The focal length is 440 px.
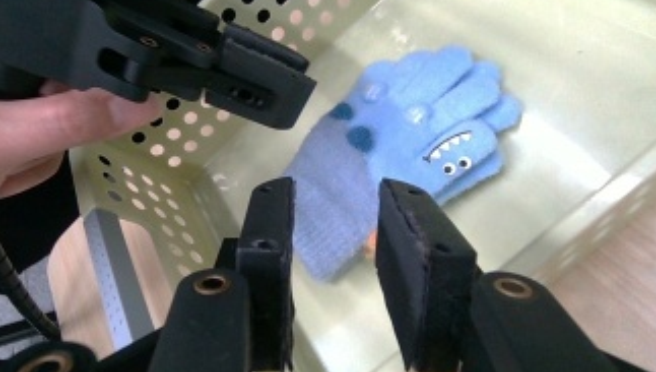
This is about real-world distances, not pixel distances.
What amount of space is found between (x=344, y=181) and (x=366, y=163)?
0.55 inches

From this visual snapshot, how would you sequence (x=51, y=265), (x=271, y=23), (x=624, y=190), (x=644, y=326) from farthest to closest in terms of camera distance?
(x=51, y=265), (x=271, y=23), (x=644, y=326), (x=624, y=190)

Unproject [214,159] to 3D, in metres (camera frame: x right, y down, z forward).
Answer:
(-0.079, -0.018, 0.299)

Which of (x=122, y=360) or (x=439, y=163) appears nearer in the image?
(x=122, y=360)

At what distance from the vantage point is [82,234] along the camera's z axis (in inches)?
13.27

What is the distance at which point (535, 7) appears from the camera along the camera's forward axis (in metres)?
0.242

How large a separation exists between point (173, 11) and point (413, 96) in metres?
0.121

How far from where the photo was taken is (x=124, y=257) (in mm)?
199

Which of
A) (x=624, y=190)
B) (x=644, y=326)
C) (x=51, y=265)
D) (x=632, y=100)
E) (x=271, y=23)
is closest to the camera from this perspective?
(x=624, y=190)

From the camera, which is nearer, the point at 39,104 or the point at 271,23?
the point at 39,104

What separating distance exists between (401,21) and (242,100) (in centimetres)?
15.3

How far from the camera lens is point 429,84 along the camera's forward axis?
22.8cm

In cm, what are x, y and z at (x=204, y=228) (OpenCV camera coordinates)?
(-7.9, 2.7, 27.6)

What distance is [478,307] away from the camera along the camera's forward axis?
0.068 meters

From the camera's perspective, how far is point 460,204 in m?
0.217

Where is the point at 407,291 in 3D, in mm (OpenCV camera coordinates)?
(14, 19, 82)

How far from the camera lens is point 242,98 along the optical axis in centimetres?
17.1

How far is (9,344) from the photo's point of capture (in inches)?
42.34

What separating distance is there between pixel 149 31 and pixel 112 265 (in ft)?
0.346

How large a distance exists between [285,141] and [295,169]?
0.190ft

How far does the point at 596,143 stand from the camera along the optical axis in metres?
0.201

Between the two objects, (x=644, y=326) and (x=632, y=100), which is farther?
(x=632, y=100)

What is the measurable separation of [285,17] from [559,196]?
0.178 m
